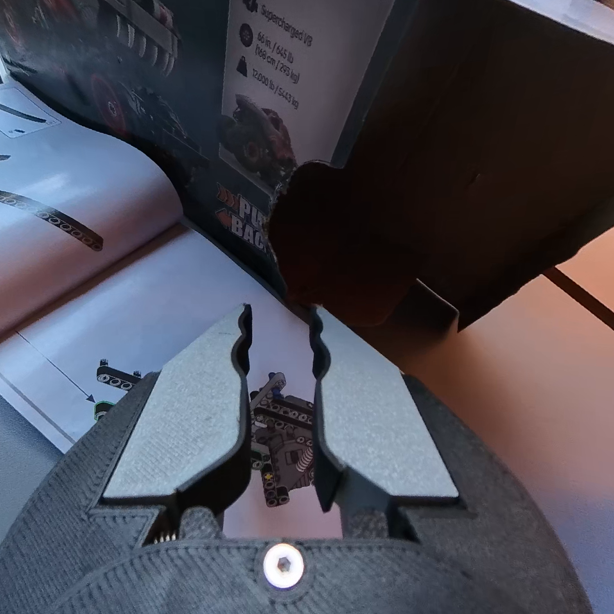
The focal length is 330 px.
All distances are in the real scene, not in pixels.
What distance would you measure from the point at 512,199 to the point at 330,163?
107 mm

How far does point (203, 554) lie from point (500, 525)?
0.170ft

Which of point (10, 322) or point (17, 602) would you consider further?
point (10, 322)

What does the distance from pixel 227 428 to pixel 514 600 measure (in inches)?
2.29

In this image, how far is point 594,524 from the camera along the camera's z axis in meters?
0.18

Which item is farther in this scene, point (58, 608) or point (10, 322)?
point (10, 322)

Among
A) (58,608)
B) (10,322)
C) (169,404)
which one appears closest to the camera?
(58,608)

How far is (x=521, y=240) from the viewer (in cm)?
19.0

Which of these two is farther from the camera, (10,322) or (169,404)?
(10,322)

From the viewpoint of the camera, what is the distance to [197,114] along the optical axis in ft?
0.51

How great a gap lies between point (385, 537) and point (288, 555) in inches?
0.70

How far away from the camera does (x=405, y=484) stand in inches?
2.52

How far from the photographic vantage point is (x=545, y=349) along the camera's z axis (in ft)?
0.80

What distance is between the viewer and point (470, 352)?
0.22 m

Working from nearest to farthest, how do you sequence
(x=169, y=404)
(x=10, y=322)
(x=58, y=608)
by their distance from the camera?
(x=58, y=608) → (x=169, y=404) → (x=10, y=322)

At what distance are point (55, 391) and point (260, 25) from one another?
0.528ft

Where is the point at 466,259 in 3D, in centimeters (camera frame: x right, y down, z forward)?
(9.6, -2.7, 21.4)

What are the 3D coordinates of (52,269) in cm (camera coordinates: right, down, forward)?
(-12.1, -1.7, 14.8)

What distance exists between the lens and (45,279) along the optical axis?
0.15 meters

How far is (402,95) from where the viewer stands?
158 millimetres

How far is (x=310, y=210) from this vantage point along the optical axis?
0.17m

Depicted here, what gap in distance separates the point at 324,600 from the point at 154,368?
0.445 ft

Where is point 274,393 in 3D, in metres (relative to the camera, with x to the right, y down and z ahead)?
(-0.018, 0.046, 0.166)
